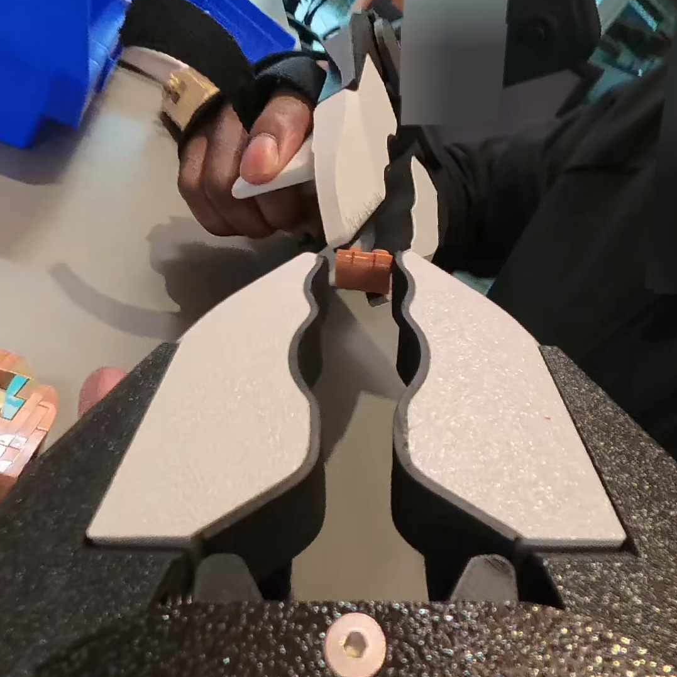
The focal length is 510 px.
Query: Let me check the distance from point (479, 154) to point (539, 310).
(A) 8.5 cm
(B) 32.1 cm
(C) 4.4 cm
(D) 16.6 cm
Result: (D)
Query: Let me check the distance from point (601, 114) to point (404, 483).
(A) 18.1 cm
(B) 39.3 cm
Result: (B)
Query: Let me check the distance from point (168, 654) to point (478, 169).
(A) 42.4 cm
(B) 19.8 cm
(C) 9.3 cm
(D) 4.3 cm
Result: (A)
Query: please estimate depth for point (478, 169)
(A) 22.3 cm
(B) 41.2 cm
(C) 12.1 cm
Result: (B)
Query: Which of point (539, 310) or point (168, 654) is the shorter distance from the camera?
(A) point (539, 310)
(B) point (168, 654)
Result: (B)
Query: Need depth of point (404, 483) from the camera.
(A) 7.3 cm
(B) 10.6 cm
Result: (A)
